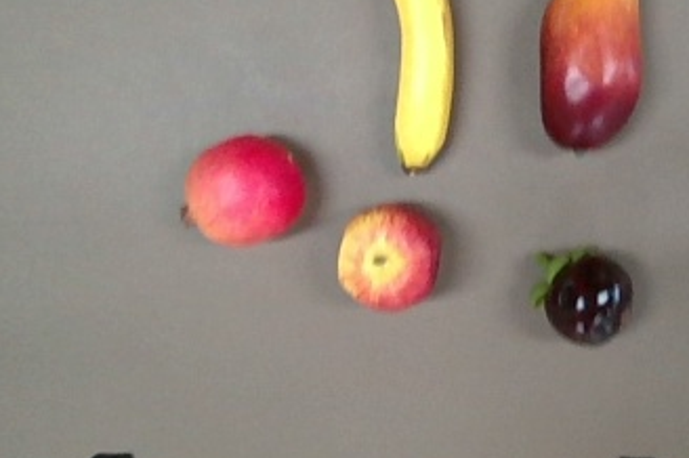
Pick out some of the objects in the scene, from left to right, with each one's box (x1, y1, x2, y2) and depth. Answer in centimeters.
red apple: [183, 134, 307, 246], 52.6 cm
red apple: [338, 204, 441, 311], 52.4 cm

